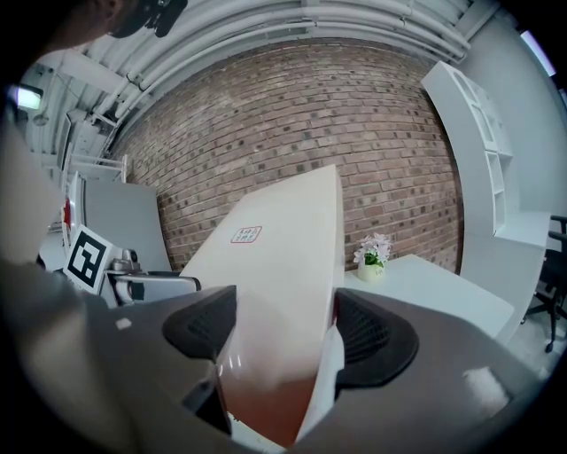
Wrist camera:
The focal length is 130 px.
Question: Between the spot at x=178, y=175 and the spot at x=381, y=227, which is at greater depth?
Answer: The spot at x=178, y=175

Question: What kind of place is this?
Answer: An indoor room, possibly an office or lab

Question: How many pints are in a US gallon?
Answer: There are 8 US pints in a US gallon.

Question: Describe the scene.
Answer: A gripper with black fingers is in front of a large, pale panel-like object with a small red mark on it. Behind it are a brick wall, a white surface with potted flowers, and a white shelving unit on the right. White pipes run along the ceiling, and a black-and-white square marker is visible on the left.

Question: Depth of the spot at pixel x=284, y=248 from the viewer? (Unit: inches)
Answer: 4.2 inches

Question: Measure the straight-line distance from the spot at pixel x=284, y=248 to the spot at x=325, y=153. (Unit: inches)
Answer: 26.6 inches

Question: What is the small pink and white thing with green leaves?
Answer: It is a small potted plant with pale pink and white flowers.

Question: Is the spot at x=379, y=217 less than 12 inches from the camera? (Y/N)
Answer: N

